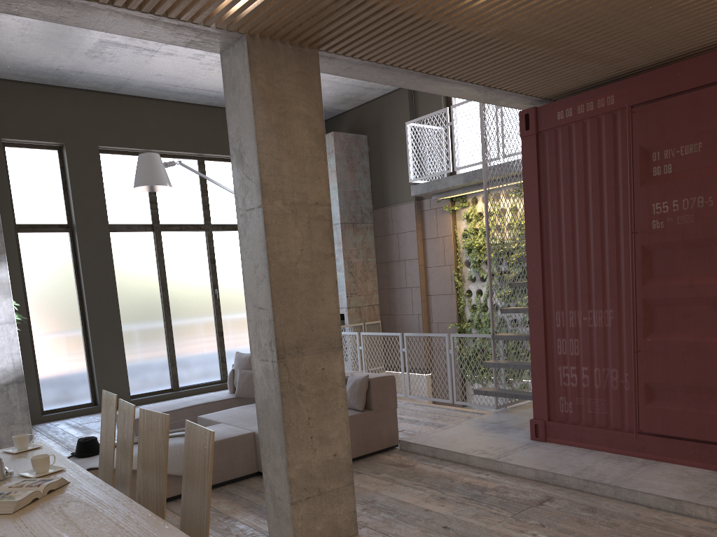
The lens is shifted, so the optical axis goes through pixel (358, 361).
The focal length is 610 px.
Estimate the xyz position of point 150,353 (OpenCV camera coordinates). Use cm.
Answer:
(-363, -13, 1072)

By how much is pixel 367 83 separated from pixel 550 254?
20.8 ft

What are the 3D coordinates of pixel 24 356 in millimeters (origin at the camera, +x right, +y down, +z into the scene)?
(-5062, -60, 9297)

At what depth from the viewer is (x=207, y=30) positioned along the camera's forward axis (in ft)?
11.5

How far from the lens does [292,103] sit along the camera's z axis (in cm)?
383

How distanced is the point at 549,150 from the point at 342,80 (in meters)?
5.82

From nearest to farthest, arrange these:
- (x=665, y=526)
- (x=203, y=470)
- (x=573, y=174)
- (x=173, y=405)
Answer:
(x=203, y=470) < (x=665, y=526) < (x=573, y=174) < (x=173, y=405)

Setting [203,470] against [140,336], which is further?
[140,336]

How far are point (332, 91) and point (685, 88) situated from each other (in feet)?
24.3

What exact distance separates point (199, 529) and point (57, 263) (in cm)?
845

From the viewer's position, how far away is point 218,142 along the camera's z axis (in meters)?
11.1

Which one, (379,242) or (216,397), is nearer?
(216,397)

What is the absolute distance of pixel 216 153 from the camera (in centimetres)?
1110

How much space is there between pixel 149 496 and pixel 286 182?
6.68ft

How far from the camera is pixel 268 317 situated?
3.86m

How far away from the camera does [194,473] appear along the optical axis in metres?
2.74

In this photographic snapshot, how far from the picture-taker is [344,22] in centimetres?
360

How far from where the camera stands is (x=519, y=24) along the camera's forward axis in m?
3.78

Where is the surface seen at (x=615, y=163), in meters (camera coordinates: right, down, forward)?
(2.11, -1.62, 5.03)

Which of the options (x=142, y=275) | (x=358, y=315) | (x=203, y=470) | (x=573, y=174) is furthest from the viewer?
(x=358, y=315)

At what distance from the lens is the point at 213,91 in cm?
1024

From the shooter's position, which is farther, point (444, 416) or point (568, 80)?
point (444, 416)

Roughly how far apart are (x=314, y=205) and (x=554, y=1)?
181 cm
